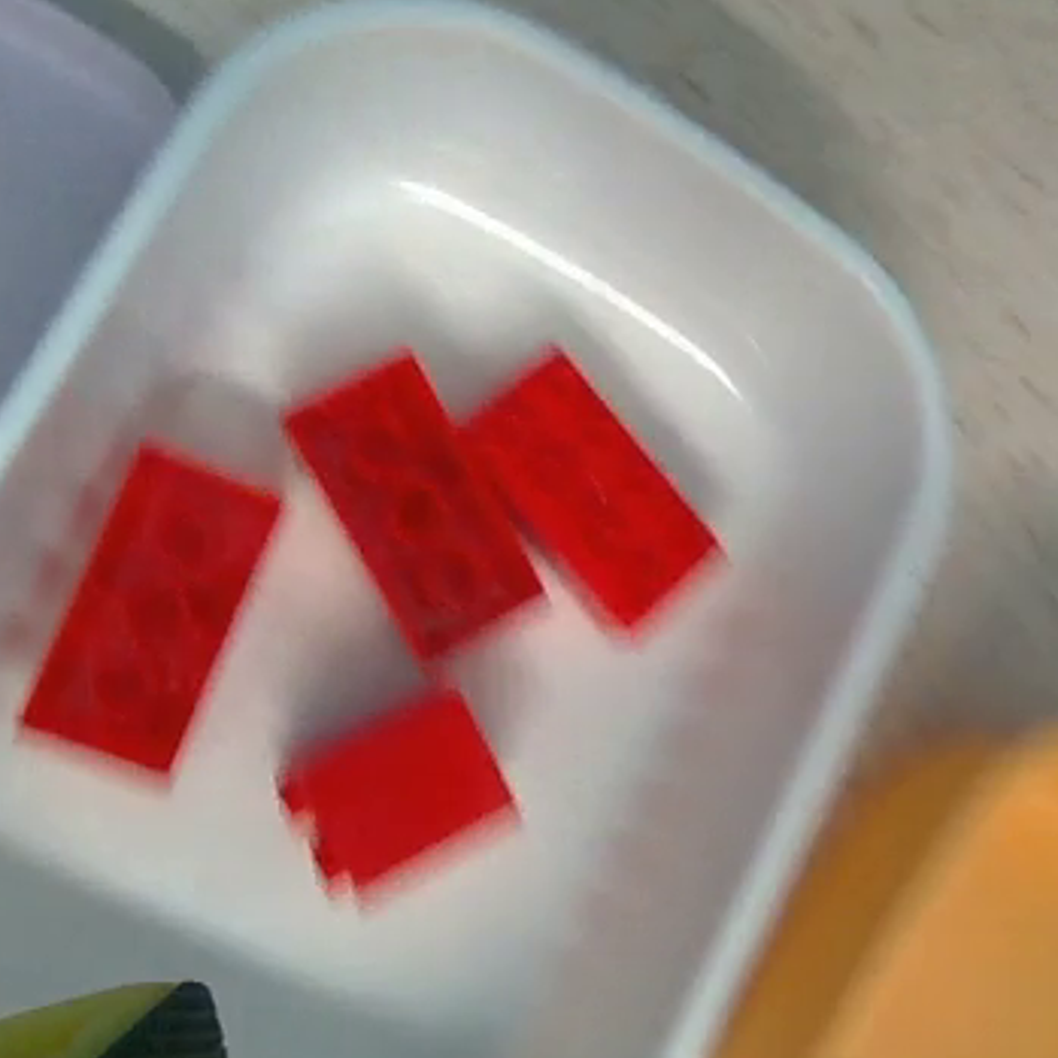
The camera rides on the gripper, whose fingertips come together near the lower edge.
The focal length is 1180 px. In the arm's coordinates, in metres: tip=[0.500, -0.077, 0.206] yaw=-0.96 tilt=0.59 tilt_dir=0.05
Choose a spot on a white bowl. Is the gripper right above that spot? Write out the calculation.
White bowl: pixel (707, 801)
Where the gripper would land: (389, 798)
Error right in the image: about 0.071 m
Error up in the image: about -0.003 m
Image right, in the arm's axes = (cos(yaw), sin(yaw)) = (cos(-0.96), sin(-0.96)) = (0.574, -0.819)
Image up, in the arm's axes = (-sin(yaw), cos(yaw)) = (0.819, 0.574)
Move = error right * image right + error up * image up = 0.071 * (0.574, -0.819) + (-0.003) * (0.819, 0.574) = (0.038, -0.060) m
New position = tip + move = (0.500, -0.077) + (0.038, -0.060) = (0.538, -0.137) m
Distance to move = sqrt(0.038^2 + (-0.060)^2) = 0.071 m
Lined up (within 0.02 m)? 0.071 >= 0.02, so no
